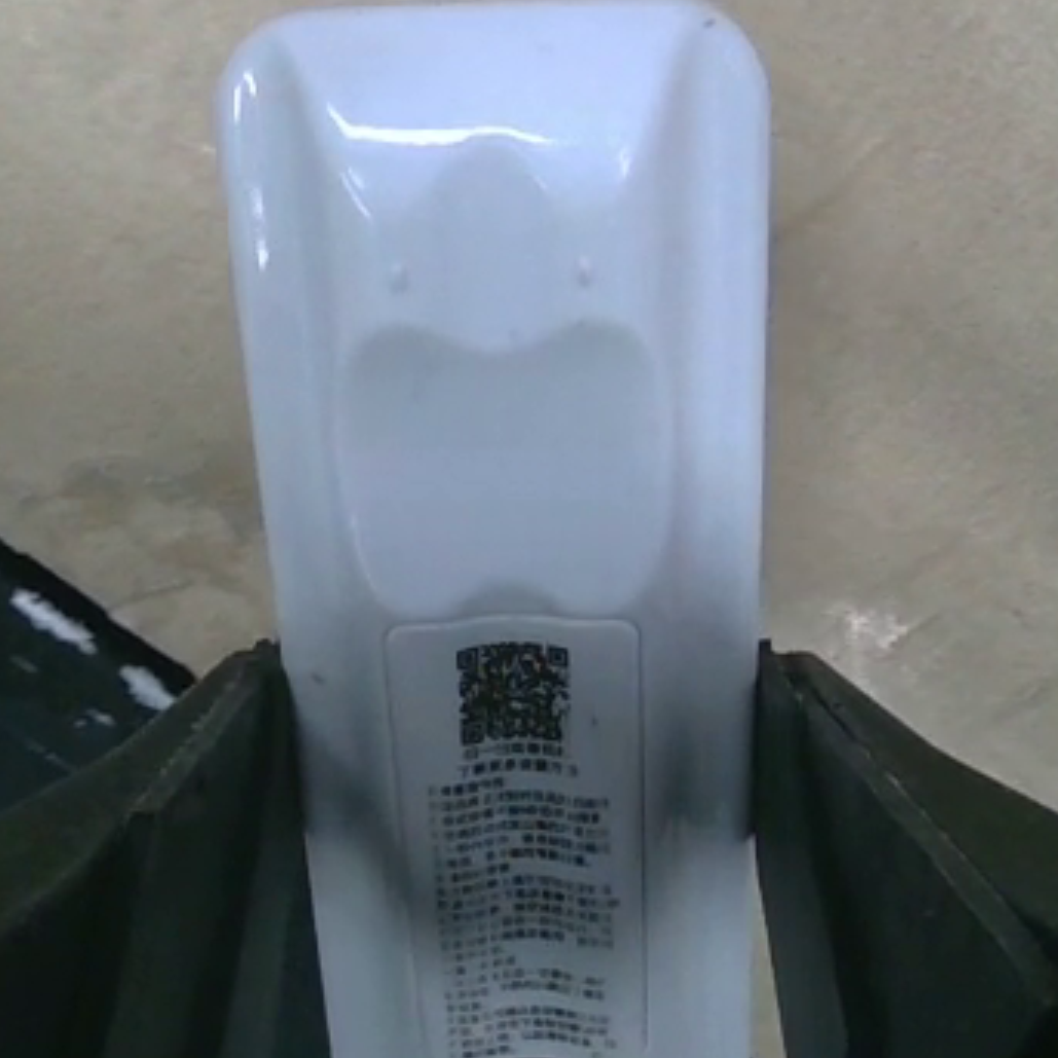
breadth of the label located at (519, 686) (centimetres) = 2.2
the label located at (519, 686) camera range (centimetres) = 12.5
